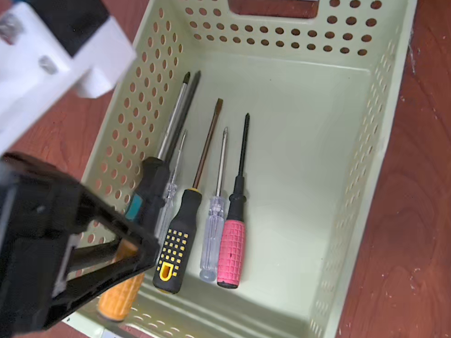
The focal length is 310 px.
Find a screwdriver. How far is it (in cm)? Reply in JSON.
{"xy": [183, 224], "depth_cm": 28.9}
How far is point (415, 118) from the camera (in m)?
0.27
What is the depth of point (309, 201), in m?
0.28
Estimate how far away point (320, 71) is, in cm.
30.1
